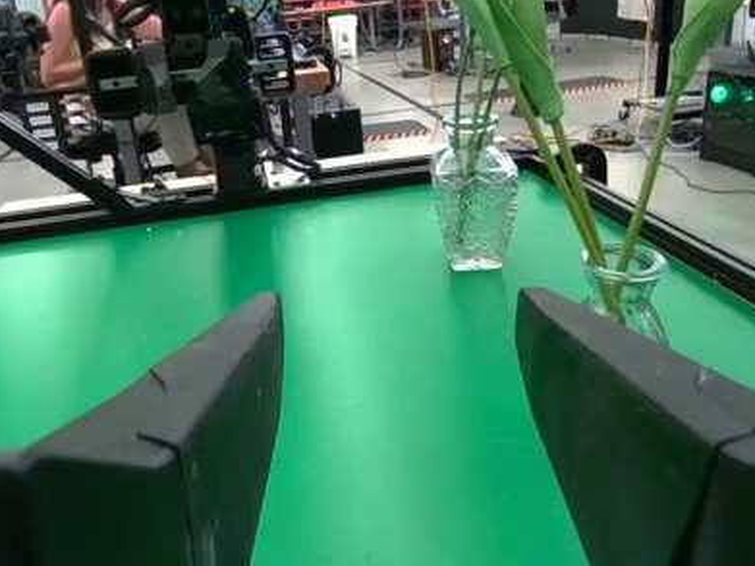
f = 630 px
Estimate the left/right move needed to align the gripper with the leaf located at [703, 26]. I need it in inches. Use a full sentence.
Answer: The left-right offset of the leaf located at [703, 26] with respect to the end effector is 6 inches to the right.
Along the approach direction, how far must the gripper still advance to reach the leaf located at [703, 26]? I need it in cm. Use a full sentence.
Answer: Depth-wise, along the approach, the leaf located at [703, 26] lies in front of the fingers by 21 centimetres.
